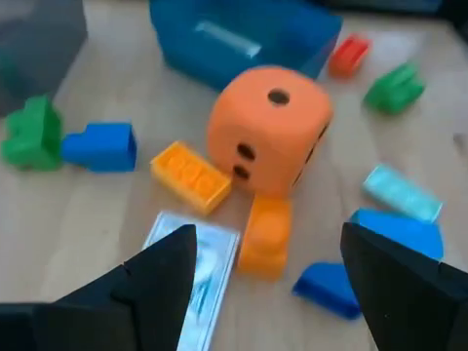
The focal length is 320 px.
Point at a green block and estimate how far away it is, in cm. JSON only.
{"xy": [32, 144], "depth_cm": 25.8}
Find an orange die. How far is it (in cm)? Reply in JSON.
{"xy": [270, 118], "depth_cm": 22.4}
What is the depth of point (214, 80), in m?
0.348
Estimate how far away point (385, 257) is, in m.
0.079
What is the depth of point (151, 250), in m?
0.084
